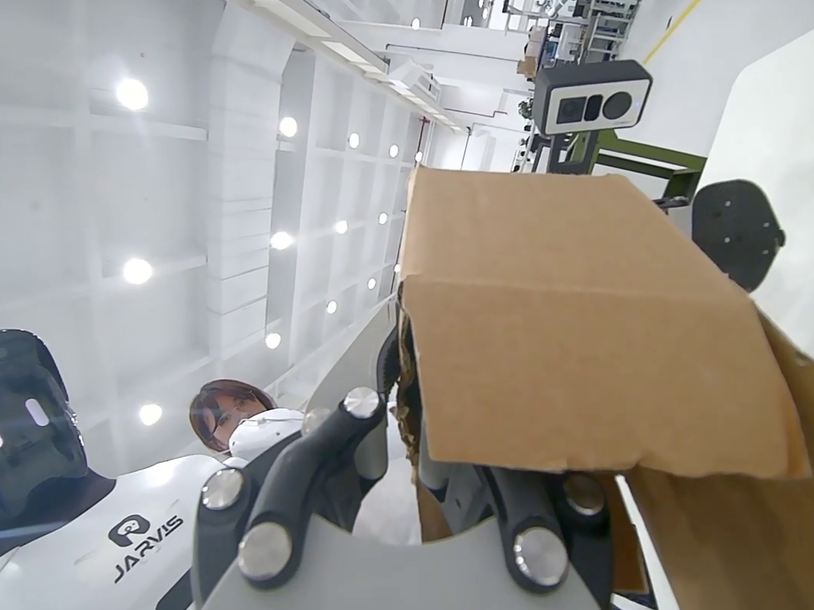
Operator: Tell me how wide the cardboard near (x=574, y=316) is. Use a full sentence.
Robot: Measured across, the cardboard near (x=574, y=316) comes to 7.6 cm.
